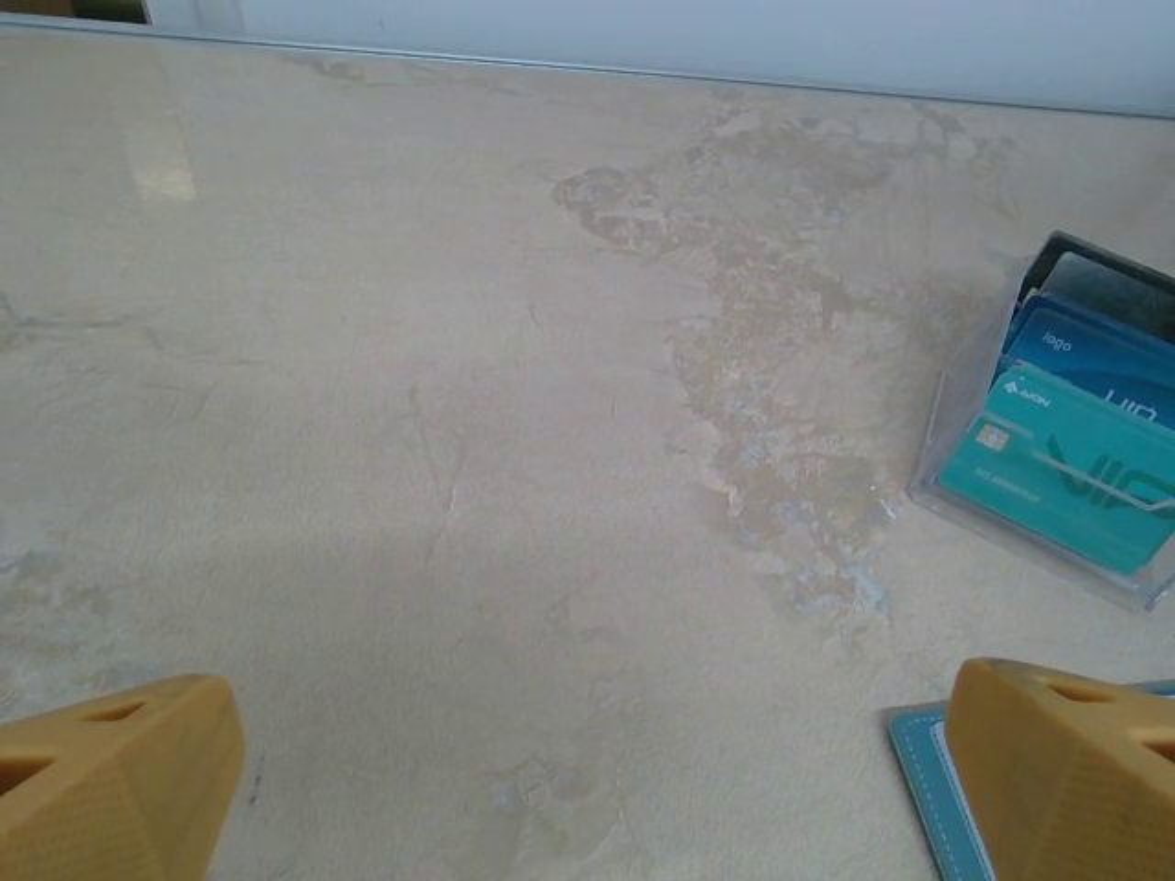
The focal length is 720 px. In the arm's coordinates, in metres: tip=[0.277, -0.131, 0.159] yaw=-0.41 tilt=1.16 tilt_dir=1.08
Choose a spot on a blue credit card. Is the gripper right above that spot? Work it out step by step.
Blue credit card: pixel (1124, 368)
Spot straight below the gripper: (493, 873)
Gap right in the picture ≈ 0.249 m
Gap up in the picture ≈ 0.183 m
Picture right, in the arm's axes = (cos(yaw), sin(yaw)) = (cos(-0.41), sin(-0.41)) = (0.917, -0.399)
Picture up, in the arm's axes = (-sin(yaw), cos(yaw)) = (0.399, 0.917)
Move = gap right × picture right + gap up × picture up = 0.249 × (0.917, -0.399) + 0.183 × (0.399, 0.917) = (0.301, 0.068) m
New position = tip + move = (0.277, -0.131) + (0.301, 0.068) = (0.578, -0.063) m
Distance to move = √(0.301² + 0.068²) = 0.309 m
Lined up (within 0.02 m)? 0.309 ≥ 0.02, so no
